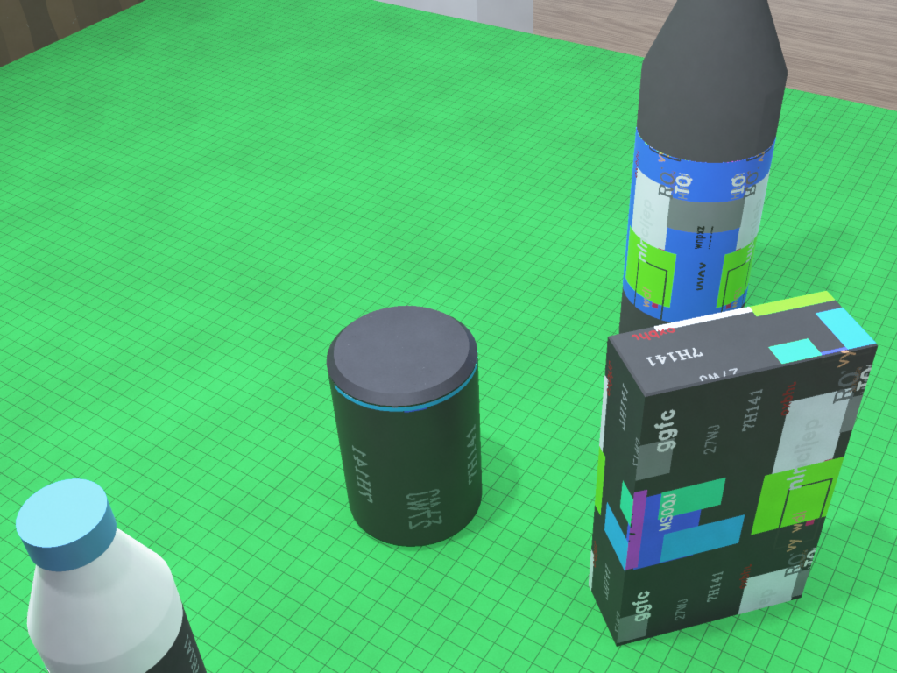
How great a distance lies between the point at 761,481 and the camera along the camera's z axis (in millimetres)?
423

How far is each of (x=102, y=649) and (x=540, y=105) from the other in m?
0.677

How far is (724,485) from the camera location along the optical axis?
418 mm

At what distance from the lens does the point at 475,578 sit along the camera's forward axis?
0.510 m

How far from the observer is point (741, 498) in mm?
427

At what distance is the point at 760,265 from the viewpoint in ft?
2.316

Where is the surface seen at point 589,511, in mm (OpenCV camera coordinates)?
(76, 95, 541)

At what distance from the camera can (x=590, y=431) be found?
1.927ft

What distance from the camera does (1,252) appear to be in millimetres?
760

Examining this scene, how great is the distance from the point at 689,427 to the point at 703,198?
0.193m

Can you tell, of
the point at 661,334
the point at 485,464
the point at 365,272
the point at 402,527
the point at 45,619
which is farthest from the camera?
the point at 365,272

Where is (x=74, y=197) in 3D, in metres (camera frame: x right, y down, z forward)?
(-0.307, -0.114, 0.819)

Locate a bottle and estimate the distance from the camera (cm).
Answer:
(99, 590), 34.4 cm

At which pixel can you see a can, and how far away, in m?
(408, 423), 0.465 m

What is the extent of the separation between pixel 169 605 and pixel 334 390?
141mm

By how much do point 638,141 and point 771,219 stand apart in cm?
23.9

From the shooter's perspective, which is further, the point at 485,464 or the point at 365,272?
the point at 365,272

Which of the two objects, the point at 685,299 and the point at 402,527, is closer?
the point at 402,527

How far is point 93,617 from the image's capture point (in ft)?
1.133
